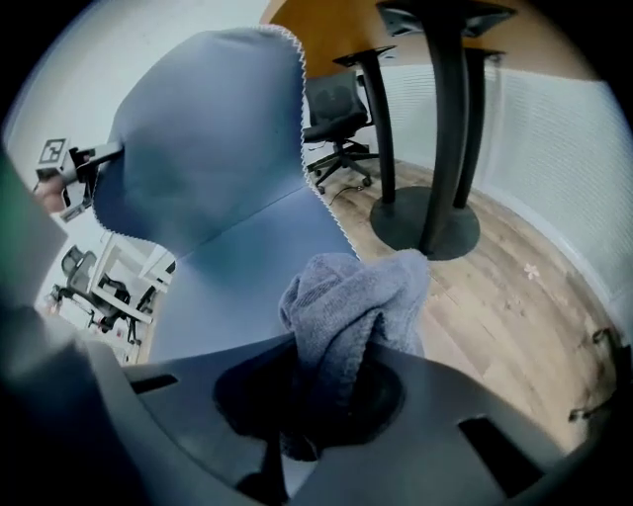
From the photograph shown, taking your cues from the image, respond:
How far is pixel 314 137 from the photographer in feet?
2.542

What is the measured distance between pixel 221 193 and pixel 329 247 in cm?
20.8

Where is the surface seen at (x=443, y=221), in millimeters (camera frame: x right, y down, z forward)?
(405, -111, 384)

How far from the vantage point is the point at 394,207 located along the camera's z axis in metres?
0.743

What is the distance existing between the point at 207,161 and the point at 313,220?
19.3 cm

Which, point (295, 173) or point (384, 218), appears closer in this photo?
point (295, 173)

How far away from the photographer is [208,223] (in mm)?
250

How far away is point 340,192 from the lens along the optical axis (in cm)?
101.2

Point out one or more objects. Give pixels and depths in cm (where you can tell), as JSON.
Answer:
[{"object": "black table pedestal", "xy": [420, 222]}, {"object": "sheet", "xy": [219, 169], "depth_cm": 19.2}, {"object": "cloth", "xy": [346, 307]}]

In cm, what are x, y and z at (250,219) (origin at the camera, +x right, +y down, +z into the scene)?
(-12.1, -6.8, 25.9)

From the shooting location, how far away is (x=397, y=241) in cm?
62.1

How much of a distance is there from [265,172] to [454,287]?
680 millimetres

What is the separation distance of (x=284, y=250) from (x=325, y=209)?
88 mm

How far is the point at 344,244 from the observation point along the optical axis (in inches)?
6.92

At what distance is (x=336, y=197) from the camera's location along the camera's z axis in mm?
992

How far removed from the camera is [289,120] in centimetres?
16.1

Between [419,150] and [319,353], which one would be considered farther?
[419,150]

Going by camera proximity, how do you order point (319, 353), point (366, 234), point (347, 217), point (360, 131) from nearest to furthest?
point (319, 353) → point (366, 234) → point (347, 217) → point (360, 131)
